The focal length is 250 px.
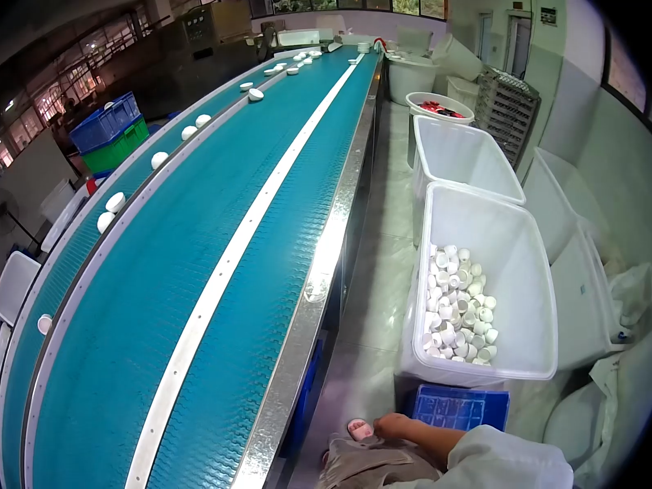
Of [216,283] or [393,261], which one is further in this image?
[393,261]

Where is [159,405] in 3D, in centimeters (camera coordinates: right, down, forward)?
(-35.4, 35.3, 37.5)

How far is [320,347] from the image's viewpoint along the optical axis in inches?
42.33

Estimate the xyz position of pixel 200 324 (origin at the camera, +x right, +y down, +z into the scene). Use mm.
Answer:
(-285, 184, 505)

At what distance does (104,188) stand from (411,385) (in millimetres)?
1859

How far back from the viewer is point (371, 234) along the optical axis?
1.625m

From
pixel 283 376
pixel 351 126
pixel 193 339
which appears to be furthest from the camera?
pixel 351 126

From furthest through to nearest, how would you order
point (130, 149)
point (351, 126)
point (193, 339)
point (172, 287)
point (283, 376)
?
point (130, 149) > point (351, 126) > point (172, 287) > point (193, 339) > point (283, 376)

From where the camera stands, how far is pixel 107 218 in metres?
0.725

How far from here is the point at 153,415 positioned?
0.357 m

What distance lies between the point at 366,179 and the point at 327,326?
100.4cm

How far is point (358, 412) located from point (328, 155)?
121.6 centimetres

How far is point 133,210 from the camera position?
2.496ft

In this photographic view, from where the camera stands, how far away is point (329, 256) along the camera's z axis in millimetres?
563

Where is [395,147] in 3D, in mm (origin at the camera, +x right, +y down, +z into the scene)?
(828, -1127, 2707)

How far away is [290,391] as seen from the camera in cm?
38.3

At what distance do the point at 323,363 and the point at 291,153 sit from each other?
2.938 feet

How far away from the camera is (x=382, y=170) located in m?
2.187

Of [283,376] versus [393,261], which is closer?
[283,376]

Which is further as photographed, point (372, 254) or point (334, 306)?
point (372, 254)

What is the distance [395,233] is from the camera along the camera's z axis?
1772 mm

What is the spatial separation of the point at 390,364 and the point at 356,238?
74.4 centimetres

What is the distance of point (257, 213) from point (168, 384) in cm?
52.9
